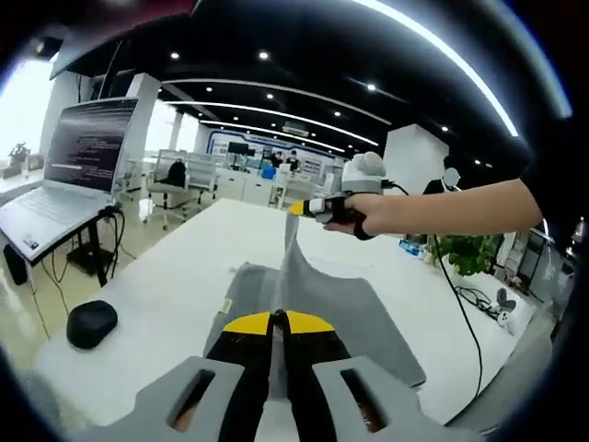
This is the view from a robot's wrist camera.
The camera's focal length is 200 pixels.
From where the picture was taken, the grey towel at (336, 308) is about 0.381 m away.
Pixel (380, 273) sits 0.616 m from the camera.
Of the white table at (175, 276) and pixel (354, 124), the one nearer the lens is the white table at (175, 276).
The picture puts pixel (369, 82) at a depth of 2.415 m.
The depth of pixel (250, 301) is 0.345 m.
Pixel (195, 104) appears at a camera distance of 4.593 m.
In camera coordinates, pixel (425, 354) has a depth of 0.251 m.
